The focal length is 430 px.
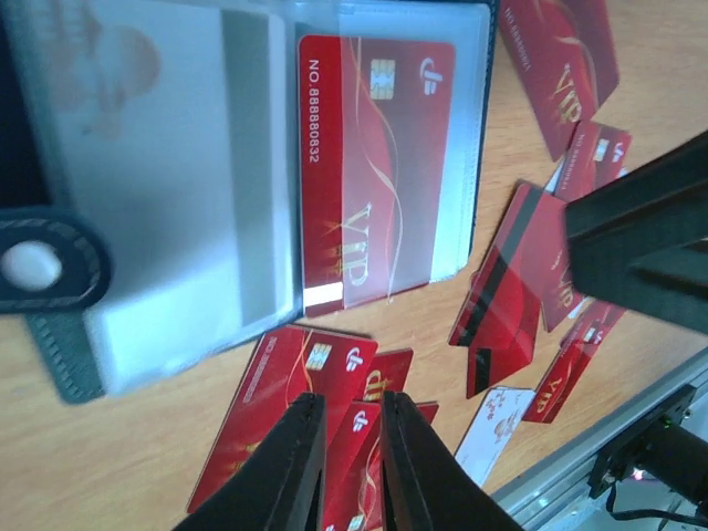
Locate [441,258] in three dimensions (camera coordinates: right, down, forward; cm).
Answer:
(3.5, -0.2, 16.8)

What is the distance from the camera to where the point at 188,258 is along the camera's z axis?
0.111 meters

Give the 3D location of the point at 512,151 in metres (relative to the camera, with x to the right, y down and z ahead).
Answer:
(0.071, -0.048, 0.188)

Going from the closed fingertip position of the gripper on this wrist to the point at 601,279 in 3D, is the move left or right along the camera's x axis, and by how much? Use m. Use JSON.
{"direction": "right", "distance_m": 0.064}

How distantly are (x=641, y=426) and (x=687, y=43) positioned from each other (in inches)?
15.17

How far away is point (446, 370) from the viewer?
225mm

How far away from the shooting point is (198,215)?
108 mm

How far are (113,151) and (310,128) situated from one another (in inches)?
2.01

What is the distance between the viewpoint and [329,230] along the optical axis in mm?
136

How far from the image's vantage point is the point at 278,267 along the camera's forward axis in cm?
13.5

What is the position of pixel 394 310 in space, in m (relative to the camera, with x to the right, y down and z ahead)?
(0.019, 0.021, 0.186)

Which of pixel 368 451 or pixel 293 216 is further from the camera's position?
pixel 368 451

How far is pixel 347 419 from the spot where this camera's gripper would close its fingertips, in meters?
0.105

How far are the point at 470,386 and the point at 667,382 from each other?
1.203 feet

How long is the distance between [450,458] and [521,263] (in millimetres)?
175

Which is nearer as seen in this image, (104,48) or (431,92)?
(104,48)

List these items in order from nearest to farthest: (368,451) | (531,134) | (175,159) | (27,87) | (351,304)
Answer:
(27,87) < (175,159) < (351,304) < (531,134) < (368,451)

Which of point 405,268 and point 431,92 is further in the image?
point 405,268

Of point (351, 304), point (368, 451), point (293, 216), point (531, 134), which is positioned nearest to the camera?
point (293, 216)

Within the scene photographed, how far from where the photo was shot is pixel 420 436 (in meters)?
0.071

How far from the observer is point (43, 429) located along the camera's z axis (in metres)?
0.123

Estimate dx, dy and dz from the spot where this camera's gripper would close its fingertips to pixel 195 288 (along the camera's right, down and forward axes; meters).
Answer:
(-0.042, -0.027, 0.020)

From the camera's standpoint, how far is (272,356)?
15.7 centimetres

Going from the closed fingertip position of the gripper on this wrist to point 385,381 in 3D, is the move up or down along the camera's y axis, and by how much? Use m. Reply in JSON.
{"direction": "down", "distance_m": 0.021}

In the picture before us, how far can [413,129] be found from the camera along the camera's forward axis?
0.138m

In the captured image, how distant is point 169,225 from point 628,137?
24.0 cm

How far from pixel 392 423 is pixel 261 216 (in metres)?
0.070
